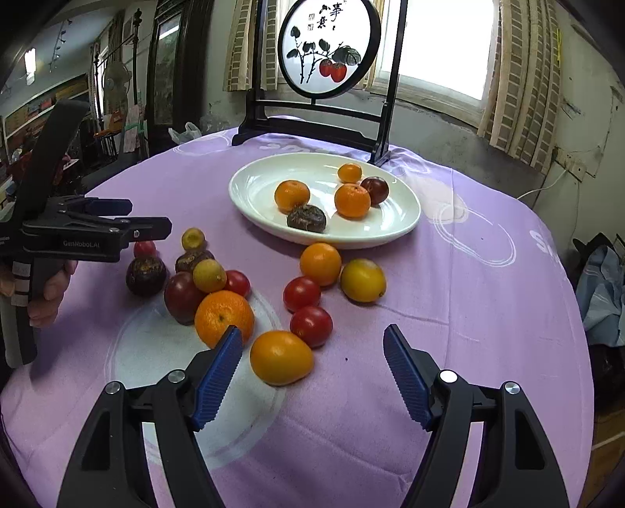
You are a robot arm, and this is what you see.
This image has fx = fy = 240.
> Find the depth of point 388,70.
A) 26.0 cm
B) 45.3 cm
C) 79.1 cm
C
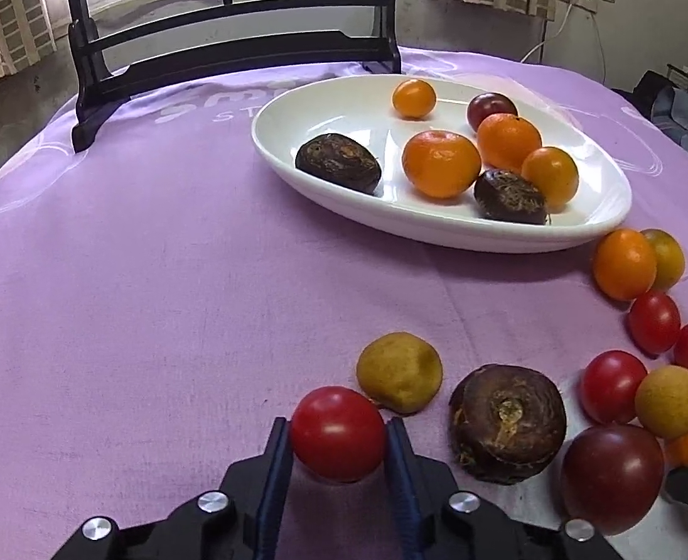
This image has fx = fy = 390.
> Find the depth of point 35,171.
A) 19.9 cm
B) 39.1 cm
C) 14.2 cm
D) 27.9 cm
D
